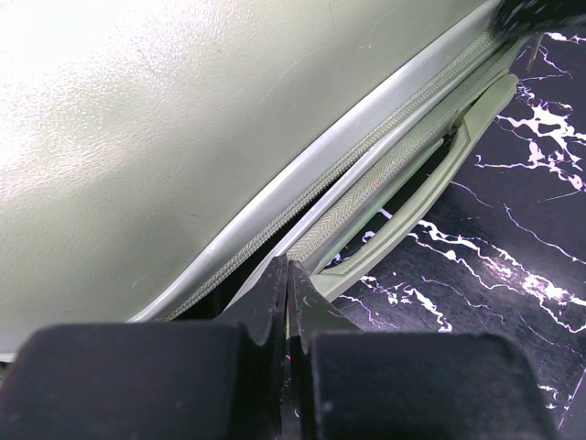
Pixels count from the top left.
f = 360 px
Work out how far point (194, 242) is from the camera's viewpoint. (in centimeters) roughly 12.6 cm
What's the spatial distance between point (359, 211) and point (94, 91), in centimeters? roughly 11.5 cm
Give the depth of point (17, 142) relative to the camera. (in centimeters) roughly 8.6 cm
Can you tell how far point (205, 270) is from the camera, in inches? roughly 5.2 in
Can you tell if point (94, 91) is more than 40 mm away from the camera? yes
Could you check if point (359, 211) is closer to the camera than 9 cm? no
